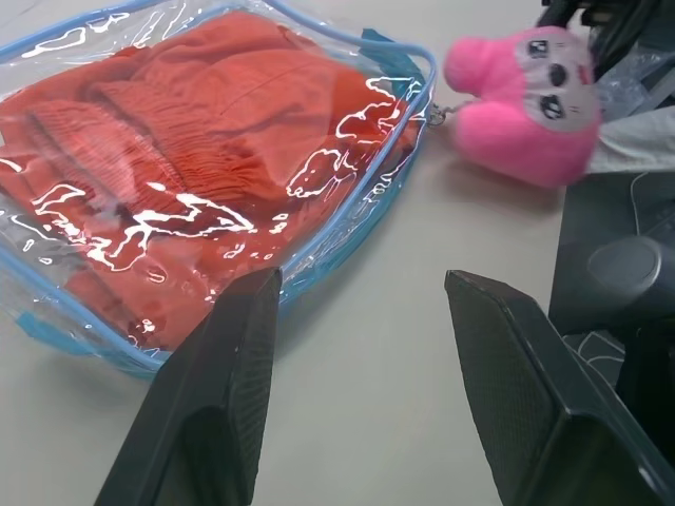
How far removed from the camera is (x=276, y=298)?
9.4 centimetres

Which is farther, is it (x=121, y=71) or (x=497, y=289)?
(x=121, y=71)

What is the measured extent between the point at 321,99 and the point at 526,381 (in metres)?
0.219

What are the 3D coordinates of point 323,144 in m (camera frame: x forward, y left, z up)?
(0.231, 0.008, 0.061)

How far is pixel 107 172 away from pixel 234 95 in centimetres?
8.3

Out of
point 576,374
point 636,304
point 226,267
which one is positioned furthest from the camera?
point 636,304

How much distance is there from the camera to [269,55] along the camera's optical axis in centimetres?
25.9

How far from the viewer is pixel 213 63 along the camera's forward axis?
0.249m

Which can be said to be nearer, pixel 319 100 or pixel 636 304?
pixel 319 100

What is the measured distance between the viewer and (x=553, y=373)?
0.200ft

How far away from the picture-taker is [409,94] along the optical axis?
0.275 meters

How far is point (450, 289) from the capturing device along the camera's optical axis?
3.97 inches

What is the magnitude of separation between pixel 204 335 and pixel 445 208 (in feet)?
0.697

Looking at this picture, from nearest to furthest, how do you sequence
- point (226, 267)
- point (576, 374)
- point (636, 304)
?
point (576, 374) < point (226, 267) < point (636, 304)

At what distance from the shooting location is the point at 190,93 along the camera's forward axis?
232mm

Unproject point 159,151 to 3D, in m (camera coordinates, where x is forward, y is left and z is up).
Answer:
(0.205, 0.088, 0.051)

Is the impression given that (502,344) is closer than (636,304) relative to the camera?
Yes

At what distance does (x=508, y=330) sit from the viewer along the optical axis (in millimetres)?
70

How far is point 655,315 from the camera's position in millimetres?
358

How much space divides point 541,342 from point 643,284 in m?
0.372

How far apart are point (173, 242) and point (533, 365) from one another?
0.162 meters

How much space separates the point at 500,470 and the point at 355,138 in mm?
198

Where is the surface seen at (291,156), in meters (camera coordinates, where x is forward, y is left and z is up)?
(0.222, 0.024, 0.052)
